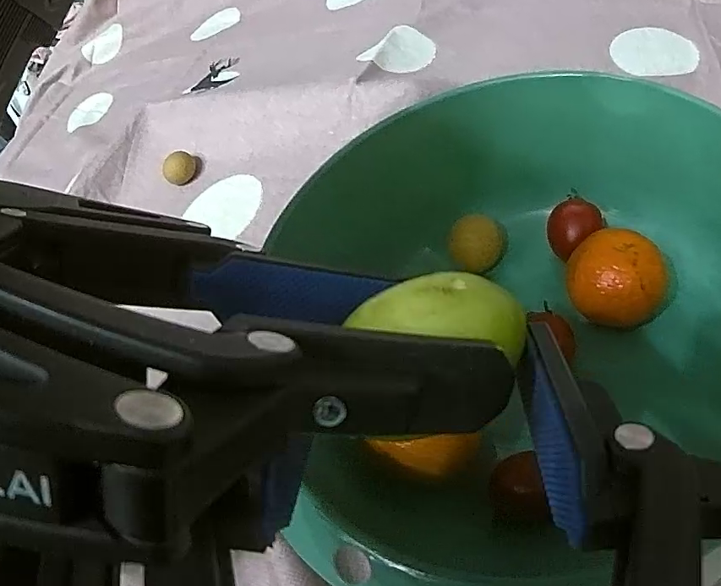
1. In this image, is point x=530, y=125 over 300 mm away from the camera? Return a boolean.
false
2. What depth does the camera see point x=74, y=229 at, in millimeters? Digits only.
107
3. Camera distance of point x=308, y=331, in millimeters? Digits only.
82
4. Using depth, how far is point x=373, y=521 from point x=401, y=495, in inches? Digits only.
1.1
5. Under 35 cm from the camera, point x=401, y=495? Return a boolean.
true
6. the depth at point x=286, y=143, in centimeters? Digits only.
35.9
